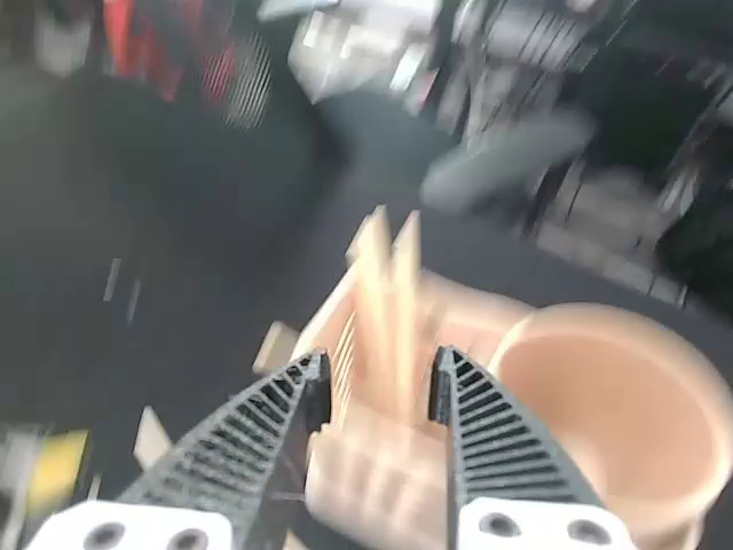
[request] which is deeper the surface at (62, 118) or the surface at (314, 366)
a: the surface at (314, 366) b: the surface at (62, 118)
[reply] b
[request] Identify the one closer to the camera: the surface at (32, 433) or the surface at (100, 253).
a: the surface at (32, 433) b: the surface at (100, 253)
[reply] a
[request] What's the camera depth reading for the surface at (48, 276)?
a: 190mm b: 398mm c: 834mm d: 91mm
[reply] b
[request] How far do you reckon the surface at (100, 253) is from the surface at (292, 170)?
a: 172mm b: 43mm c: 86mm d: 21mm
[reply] a
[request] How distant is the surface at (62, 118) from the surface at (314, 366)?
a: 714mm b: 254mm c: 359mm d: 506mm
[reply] d
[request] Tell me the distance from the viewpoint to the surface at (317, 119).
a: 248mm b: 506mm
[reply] b
